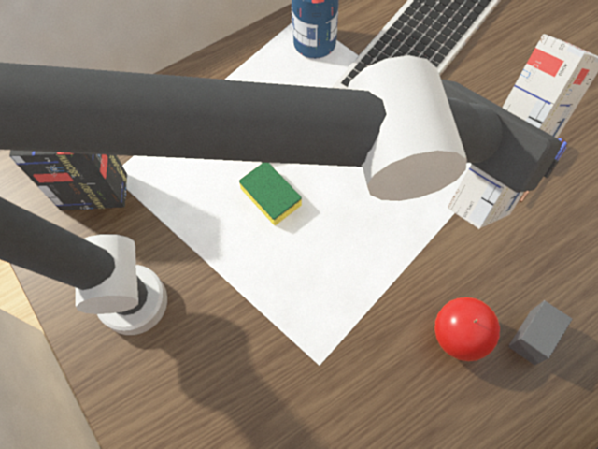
Under 30 cm from the camera, the box at pixel (540,106)? Yes or no?
Answer:
No.
please estimate depth for the block at pixel (540,333)
Answer in cm.
Answer:
74.7 cm.
Can you tell me whether the spot at (408,340) or the spot at (508,98) is closer to the camera?
Answer:
The spot at (508,98).
How much farther from the camera is the spot at (124,64) than the sponge at pixel (270,193), in cm?
Answer:
38.5 cm.
Now determine: the spot at (395,243) or the spot at (254,160), which is farther from the camera?
Answer:
The spot at (395,243).
Estimate the distance that separates the block at pixel (540,333) and the box at pixel (540,106). Answer in cm.
Answer:
35.1 cm.
